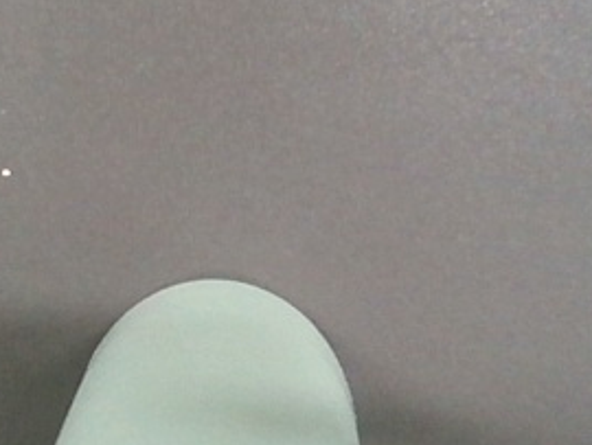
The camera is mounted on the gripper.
<question>Quick one: the cup at pixel column 198, row 432 nearer the lens than pixel column 38, row 327? Reply YES or NO.</question>
<answer>YES</answer>
<question>How much deeper does pixel column 183, row 42 sit in the image than pixel column 156, row 395 (m)? Just the number.</question>
<answer>0.052</answer>
<question>checking depth order, pixel column 139, row 108 or pixel column 174, row 408 nearer the camera?</question>
<answer>pixel column 174, row 408</answer>
<question>how far away is the cup at pixel column 198, row 432 from pixel column 226, row 55
I need it in m. Just the number.</question>
<answer>0.098</answer>
<question>Can you measure pixel column 183, row 42 to pixel column 174, row 408 (m)? Just the number.</question>
<answer>0.094</answer>
